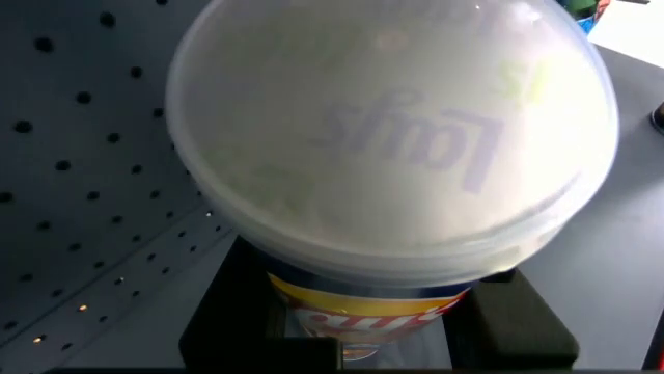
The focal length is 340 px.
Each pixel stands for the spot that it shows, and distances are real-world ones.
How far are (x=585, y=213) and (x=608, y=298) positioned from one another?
77mm

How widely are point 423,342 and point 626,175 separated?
259mm

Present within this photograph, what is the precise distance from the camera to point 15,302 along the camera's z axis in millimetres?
193

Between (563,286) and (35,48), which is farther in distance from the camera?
(563,286)

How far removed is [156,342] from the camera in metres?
0.238

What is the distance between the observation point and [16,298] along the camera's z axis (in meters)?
0.192

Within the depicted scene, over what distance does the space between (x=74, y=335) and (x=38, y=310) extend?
0.114ft

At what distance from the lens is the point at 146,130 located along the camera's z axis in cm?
19.8

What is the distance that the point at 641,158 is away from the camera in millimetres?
326

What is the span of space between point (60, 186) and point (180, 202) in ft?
0.239

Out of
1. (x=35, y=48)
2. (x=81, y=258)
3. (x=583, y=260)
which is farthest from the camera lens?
(x=583, y=260)

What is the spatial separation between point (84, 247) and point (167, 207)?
5.3 cm

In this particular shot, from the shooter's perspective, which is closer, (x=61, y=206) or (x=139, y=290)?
(x=61, y=206)

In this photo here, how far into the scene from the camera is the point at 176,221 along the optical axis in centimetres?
24.7

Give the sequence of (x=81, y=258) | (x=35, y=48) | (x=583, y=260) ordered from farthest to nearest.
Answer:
(x=583, y=260) > (x=81, y=258) > (x=35, y=48)

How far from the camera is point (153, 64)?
18.2 centimetres

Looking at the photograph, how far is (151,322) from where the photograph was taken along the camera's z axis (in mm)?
246

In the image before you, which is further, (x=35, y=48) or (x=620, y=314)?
(x=620, y=314)

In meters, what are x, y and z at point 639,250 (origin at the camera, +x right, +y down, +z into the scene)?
(0.242, 0.045, 0.265)

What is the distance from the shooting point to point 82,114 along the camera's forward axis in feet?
0.558

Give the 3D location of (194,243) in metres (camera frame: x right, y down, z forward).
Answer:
(-0.112, 0.040, 0.268)

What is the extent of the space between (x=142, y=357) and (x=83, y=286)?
0.064 meters

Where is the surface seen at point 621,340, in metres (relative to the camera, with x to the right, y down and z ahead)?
(0.193, 0.098, 0.225)
